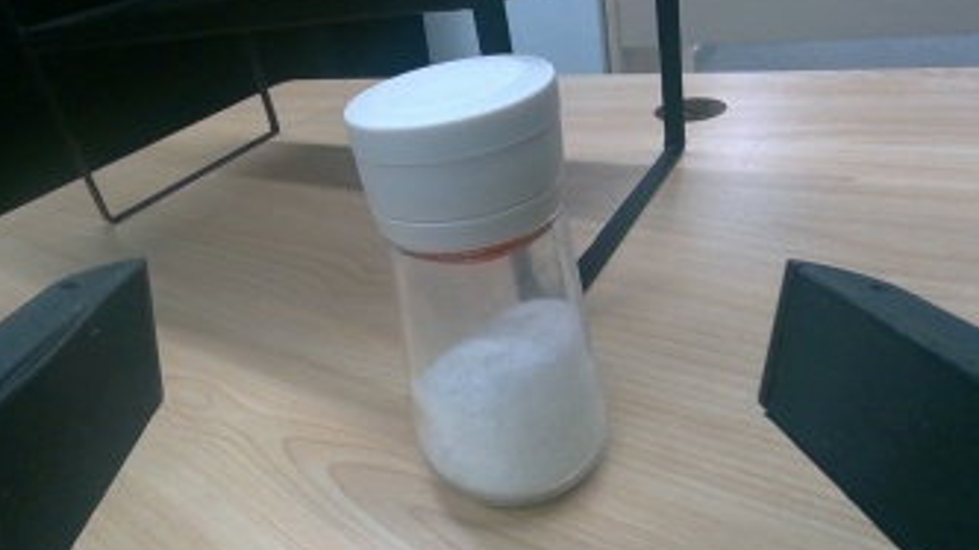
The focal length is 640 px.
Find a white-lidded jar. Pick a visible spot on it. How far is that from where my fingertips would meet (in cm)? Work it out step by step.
Where the fingertips would meet: pixel (452, 275), depth ≈ 11.2 cm
White-lidded jar: pixel (451, 127), depth ≈ 15.0 cm
Forward = object depth - fingertip depth = 15.0 - 11.2 = 3.8 cm
Right of the fingertips ≈ 0.3 cm
Down from the fingertips ≈ -3.2 cm
Straight-line distance = √(forward² + right² + down²) = √(3.8² + 0.3² + (-3.2)²) = 5.0 cm
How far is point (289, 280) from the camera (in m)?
0.383
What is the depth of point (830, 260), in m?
0.289
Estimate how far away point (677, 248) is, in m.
0.325
